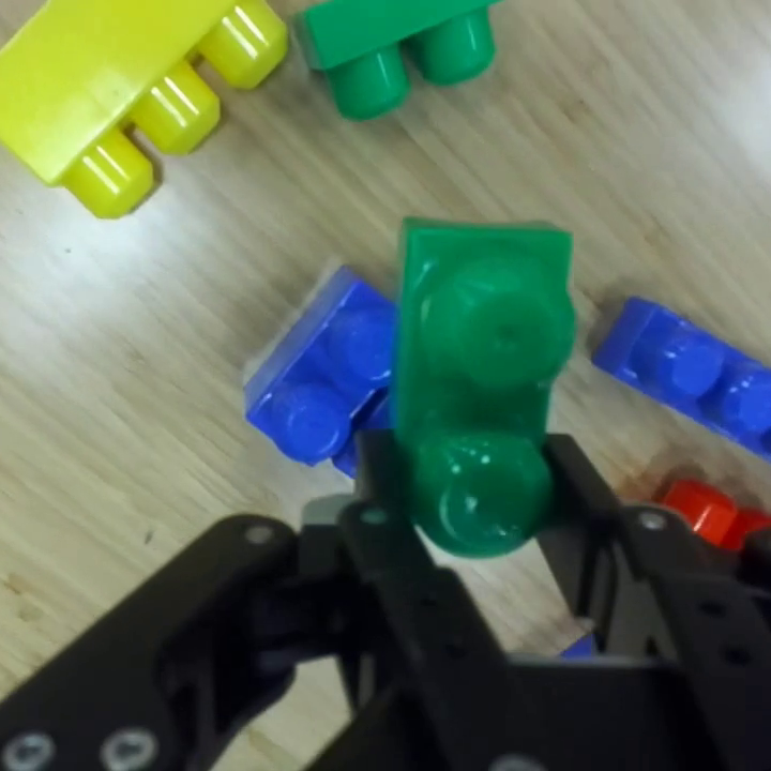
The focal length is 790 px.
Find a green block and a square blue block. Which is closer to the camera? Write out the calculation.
Green block: pixel (489, 320), depth ≈ 14.2 cm
Square blue block: pixel (314, 375), depth ≈ 26.9 cm
Depths: 14.2 < 26.9
Answer: green block
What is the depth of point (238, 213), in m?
0.29
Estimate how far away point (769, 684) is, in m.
0.08
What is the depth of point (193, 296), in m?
0.30
